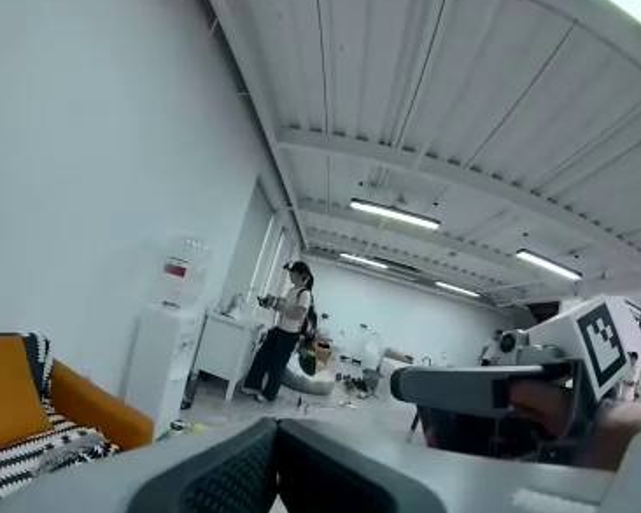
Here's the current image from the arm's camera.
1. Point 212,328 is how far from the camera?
2.58 m
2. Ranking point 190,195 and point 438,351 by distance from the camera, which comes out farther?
point 438,351
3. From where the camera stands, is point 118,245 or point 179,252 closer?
point 118,245
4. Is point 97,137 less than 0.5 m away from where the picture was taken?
nope
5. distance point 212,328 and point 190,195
1.44 m
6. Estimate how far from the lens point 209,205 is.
2.28 m
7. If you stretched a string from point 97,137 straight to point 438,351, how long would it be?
5.58 m
